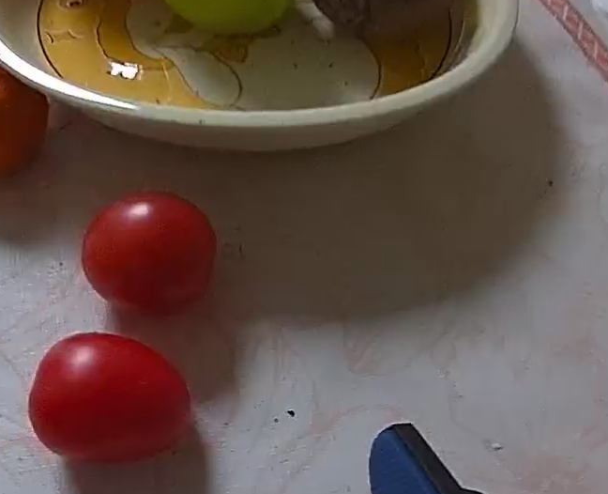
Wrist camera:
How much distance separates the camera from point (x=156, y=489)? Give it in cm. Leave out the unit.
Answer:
12.3
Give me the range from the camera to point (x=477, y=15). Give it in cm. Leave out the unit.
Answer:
19.0
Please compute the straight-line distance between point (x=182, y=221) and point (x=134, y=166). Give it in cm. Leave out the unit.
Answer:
4.7
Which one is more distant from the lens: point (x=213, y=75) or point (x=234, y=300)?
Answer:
point (x=213, y=75)
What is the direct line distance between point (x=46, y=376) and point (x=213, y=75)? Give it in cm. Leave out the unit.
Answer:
11.5
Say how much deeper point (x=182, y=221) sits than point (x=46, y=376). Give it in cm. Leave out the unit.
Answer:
2.2
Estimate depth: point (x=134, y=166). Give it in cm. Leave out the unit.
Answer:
17.0
